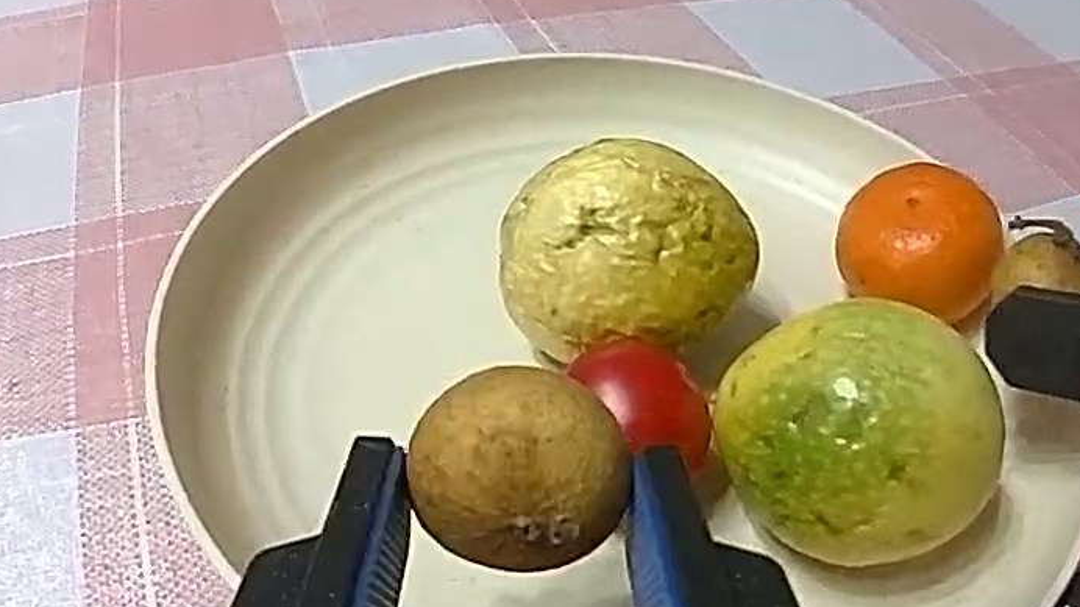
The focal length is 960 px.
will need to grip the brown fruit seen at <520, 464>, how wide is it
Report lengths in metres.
Approximately 0.027m.
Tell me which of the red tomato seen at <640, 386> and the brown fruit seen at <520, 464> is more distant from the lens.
The red tomato is more distant.
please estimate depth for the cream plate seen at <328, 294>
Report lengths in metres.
About 0.221m from the camera.
